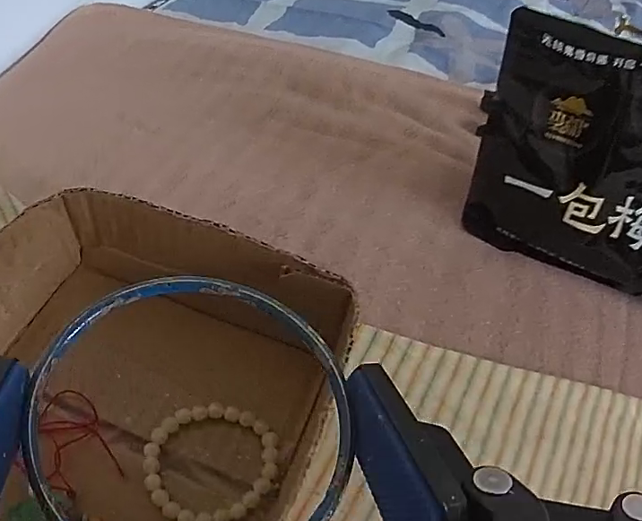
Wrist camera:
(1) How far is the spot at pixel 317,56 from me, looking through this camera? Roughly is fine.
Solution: Somewhere near 19 in.
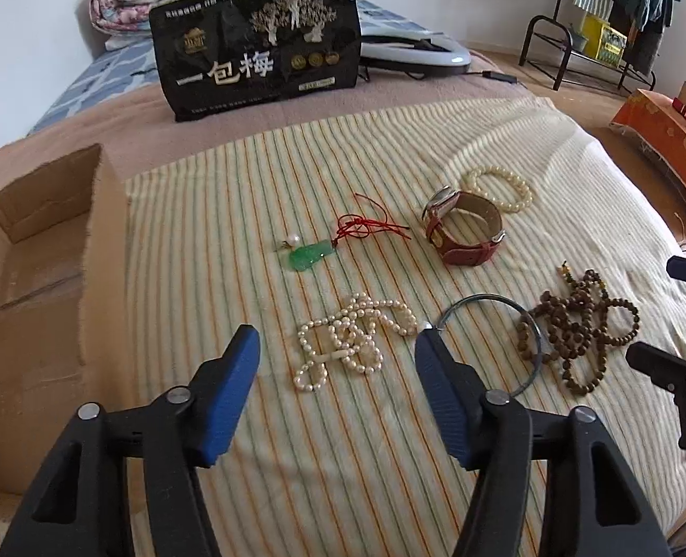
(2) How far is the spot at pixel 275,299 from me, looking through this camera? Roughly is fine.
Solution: Somewhere near 7 in.
